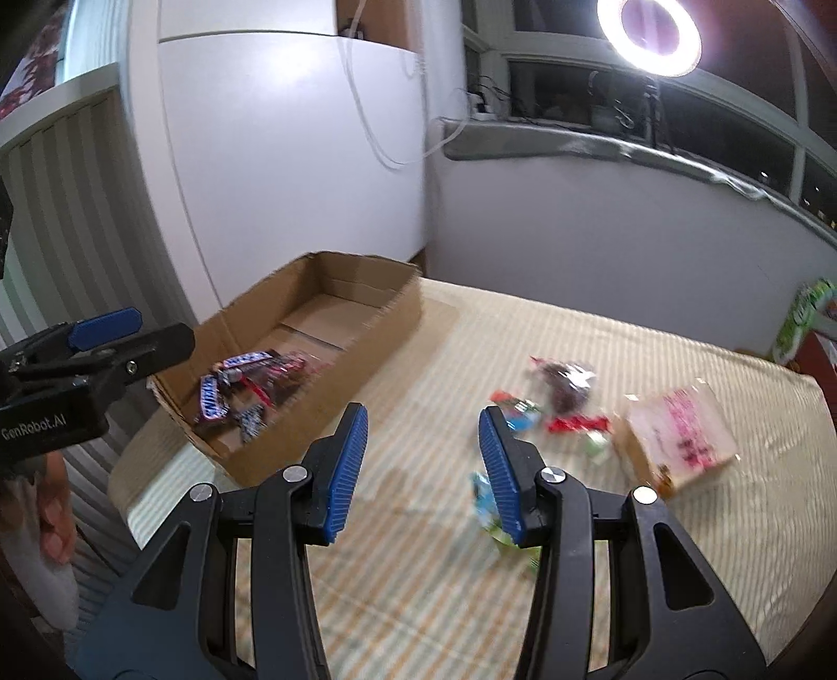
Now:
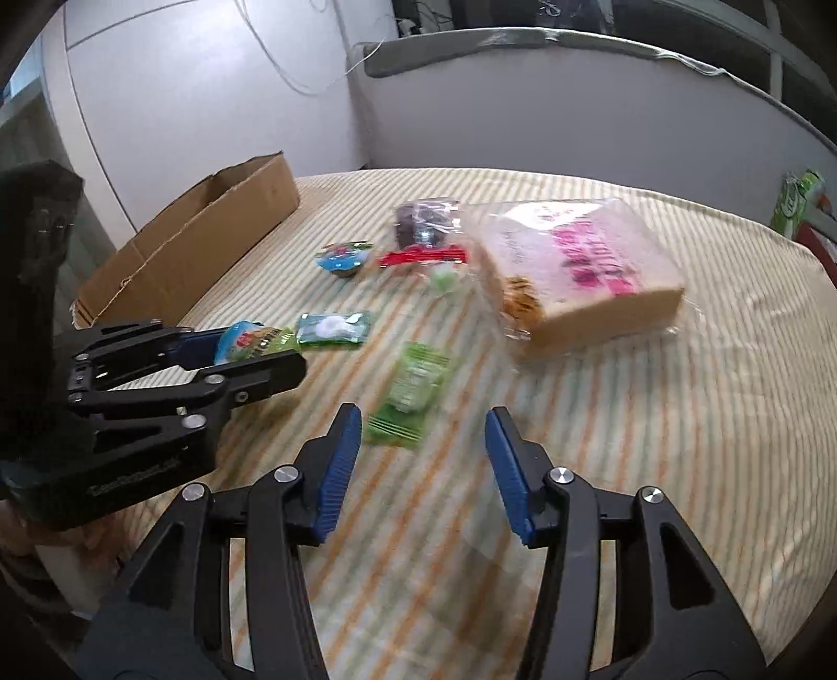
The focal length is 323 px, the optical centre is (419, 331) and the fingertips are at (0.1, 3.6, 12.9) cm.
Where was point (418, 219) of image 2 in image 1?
[574, 388]
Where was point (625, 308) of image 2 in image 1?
[706, 475]
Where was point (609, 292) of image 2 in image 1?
[702, 468]
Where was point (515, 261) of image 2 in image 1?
[653, 445]
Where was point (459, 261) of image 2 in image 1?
[605, 431]
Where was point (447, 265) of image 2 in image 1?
[597, 434]
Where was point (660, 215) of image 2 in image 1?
[716, 372]
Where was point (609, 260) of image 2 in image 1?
[702, 442]
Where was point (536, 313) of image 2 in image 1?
[670, 488]
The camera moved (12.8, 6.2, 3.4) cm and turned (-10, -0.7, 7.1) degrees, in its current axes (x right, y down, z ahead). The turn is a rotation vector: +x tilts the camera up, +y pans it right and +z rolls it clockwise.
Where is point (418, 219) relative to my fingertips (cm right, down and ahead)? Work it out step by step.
Match in image 1: (574, 388)
Lens distortion: too large to triangulate
Depth ≈ 19.9 cm
Right of the camera ≈ 0.0 cm
Down from the camera ≈ -7.2 cm
Offset = (right, down, depth) - fingertips = (0.0, -7.2, 19.9) - (0.1, 3.6, 12.9) = (-0.1, -10.8, 7.0) cm
If I closed now, would that point be between the fingertips? no
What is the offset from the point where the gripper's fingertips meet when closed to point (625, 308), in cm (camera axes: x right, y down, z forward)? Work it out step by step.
Match in image 1: (706, 475)
Lens distortion: too large to triangulate
Depth ≈ 12.2 cm
Right of the camera ≈ 9.1 cm
Down from the camera ≈ -1.0 cm
Offset = (right, down, depth) - fingertips = (9.1, -1.0, 12.2) - (0.1, 3.6, 12.9) = (9.0, -4.6, -0.7) cm
If I closed now, would that point be between the fingertips? no
